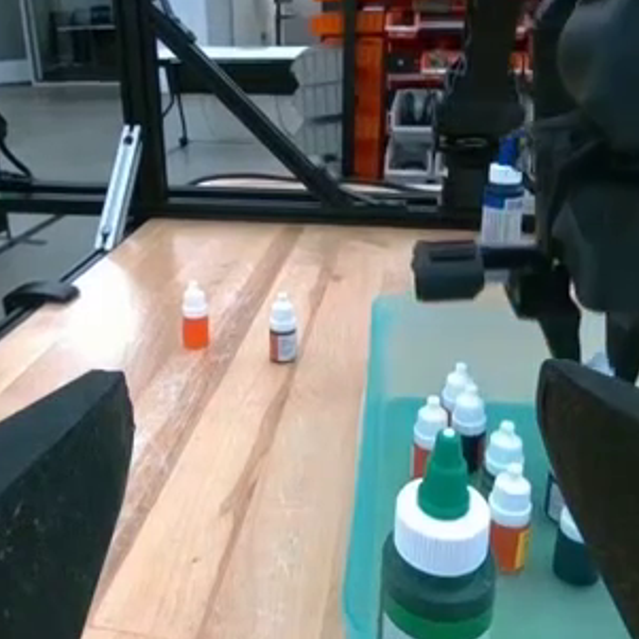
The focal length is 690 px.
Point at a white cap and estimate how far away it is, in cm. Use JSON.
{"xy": [512, 491], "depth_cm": 28.9}
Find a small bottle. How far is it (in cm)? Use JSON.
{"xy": [281, 311], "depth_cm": 47.9}
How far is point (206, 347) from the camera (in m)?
0.503
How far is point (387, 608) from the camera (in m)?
0.214
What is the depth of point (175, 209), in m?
0.800
